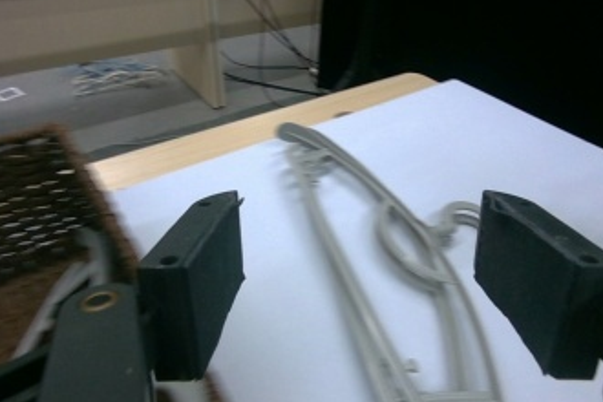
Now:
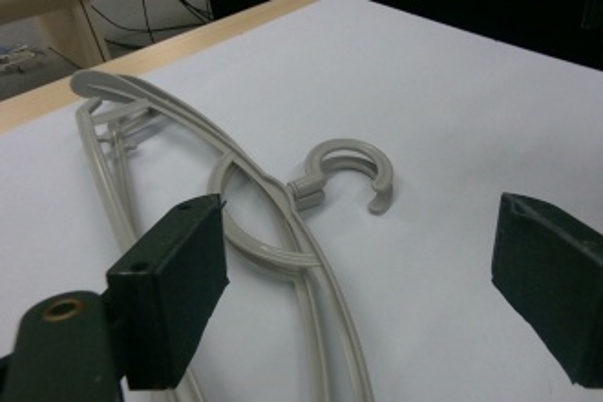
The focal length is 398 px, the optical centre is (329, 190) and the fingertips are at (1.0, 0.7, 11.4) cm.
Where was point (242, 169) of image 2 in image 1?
[397, 210]
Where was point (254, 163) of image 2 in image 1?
[408, 209]
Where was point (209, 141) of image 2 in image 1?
[369, 185]
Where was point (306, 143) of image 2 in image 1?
[437, 199]
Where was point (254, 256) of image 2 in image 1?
[407, 270]
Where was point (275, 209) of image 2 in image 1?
[418, 240]
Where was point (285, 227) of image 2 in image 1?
[425, 252]
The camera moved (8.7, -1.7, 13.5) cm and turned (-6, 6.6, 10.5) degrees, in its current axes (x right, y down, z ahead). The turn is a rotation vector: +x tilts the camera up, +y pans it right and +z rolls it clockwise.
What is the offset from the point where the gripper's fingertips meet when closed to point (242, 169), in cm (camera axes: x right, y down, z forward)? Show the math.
Match in image 1: (397, 210)
Lens distortion: small
With the camera's turn undone = (397, 210) rotated by (6, -6.6, -10.5) degrees = (349, 160)
Disparity in x = 349 - 242 = 107 px
Pixels from centre = 349 - 329 = 20 px
Depth = (focal length * move right - pixels from centre * move ahead) / disparity = (398 * 8.7 - 20 * 13.5) / 107 = (3462.6 - 270) / 107 = 3192.6 / 107 = 29.8 cm
Right of the camera = (x - centre x) * depth / focal length = (242 - 329) * 29.8 / 398 = -6.5 cm
Down from the camera = (y - centre y) * depth / focal length = (169 - 190) * 29.8 / 398 = -1.6 cm
Offset = (right, down, depth) - fingertips = (-6.5, -1.6, 29.8) - (1.0, 0.7, 11.4) = (-7.5, -2.3, 18.4) cm
Between the fingers? no
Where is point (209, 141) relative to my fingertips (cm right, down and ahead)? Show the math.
Match in image 1: (369, 185)
Lens distortion: small
With the camera's turn undone = (369, 185) rotated by (6, -6.6, -10.5) degrees = (318, 140)
Disparity in x = 318 - 209 = 109 px
Pixels from centre = 318 - 329 = -11 px
Depth = (focal length * move right - pixels from centre * move ahead) / disparity = (398 * 8.7 - (-11) * 13.5) / 109 = (3462.6 - (-148.5)) / 109 = 3611.1 / 109 = 33.1 cm
Right of the camera = (x - centre x) * depth / focal length = (209 - 329) * 33.1 / 398 = -10.0 cm
Down from the camera = (y - centre y) * depth / focal length = (141 - 190) * 33.1 / 398 = -4.1 cm
Offset = (right, down, depth) - fingertips = (-10.0, -4.1, 33.1) - (1.0, 0.7, 11.4) = (-11.0, -4.8, 21.7) cm
Between the fingers? no
